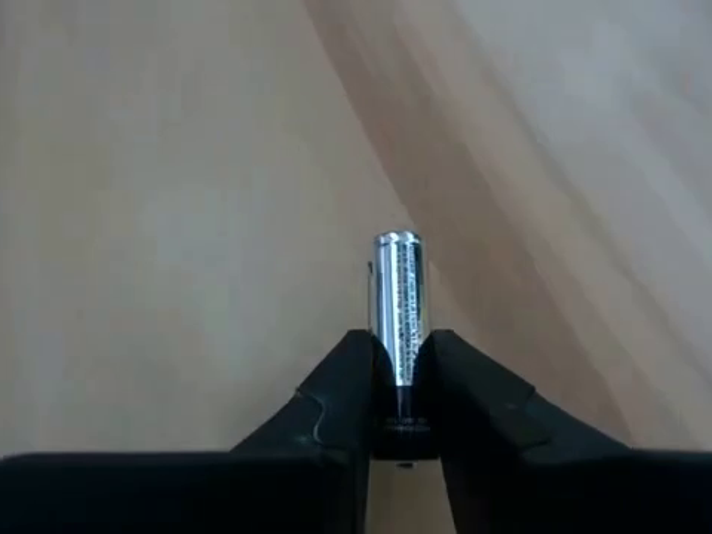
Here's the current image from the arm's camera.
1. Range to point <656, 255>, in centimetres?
13.6 cm
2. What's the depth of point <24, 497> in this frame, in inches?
1.4 in
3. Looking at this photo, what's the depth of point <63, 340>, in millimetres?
121 mm
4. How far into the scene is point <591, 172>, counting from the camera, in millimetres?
148 mm
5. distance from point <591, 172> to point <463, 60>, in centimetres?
5.9 cm
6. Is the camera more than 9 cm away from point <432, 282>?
yep
